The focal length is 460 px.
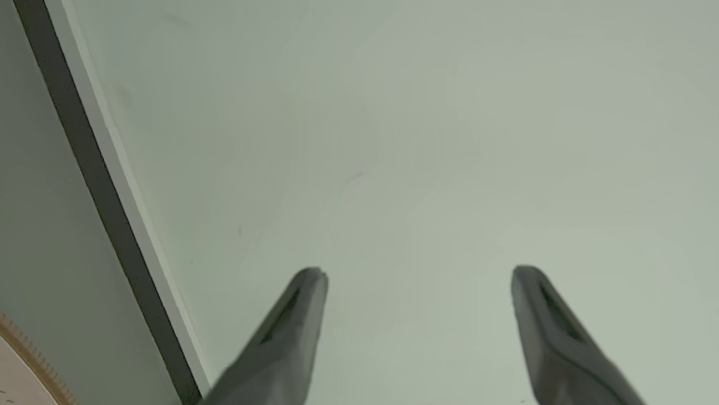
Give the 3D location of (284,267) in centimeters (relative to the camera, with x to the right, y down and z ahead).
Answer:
(-10.7, 9.5, 67.1)

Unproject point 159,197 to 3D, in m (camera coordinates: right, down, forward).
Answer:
(-0.276, -0.005, 0.663)

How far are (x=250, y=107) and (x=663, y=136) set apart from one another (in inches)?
19.90

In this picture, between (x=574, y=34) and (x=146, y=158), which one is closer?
(x=574, y=34)

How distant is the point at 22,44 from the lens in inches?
23.38

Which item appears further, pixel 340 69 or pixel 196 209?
pixel 196 209

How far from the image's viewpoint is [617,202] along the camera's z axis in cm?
55.5

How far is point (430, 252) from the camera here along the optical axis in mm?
624

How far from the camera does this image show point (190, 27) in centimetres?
56.8

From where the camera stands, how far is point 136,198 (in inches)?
26.05

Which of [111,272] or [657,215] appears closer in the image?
[657,215]

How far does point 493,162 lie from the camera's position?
1.850ft

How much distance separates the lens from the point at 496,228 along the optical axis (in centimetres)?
59.6

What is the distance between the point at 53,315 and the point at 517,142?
618mm

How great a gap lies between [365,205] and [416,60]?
0.19 meters

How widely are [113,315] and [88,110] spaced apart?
0.954 feet

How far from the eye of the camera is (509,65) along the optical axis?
20.53 inches

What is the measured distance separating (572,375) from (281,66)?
1.793 feet

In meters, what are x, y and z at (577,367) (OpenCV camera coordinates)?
(0.036, 0.027, 0.070)

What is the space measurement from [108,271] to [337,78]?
441 mm

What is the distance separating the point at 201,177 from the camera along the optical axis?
0.64m
